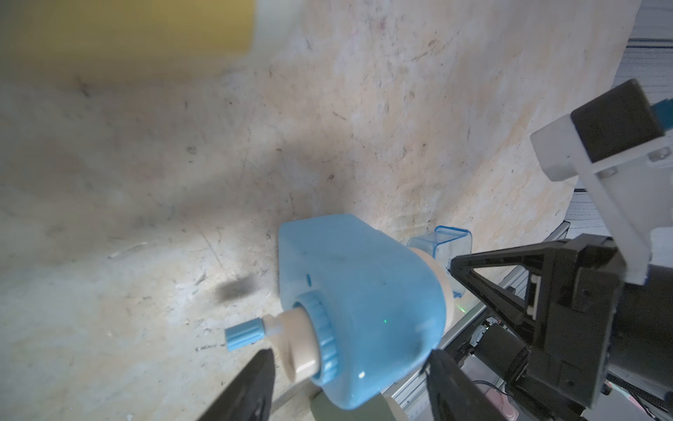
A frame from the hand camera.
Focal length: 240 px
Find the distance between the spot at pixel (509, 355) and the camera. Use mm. About 334mm from the camera.
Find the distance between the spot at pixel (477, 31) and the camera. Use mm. About 164mm from the camera.
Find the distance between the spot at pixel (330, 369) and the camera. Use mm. About 89mm from the camera.
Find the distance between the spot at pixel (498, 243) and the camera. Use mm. About 326mm from the camera.
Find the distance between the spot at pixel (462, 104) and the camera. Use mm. About 183mm from the camera.
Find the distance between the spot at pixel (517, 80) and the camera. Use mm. About 212mm from the camera.
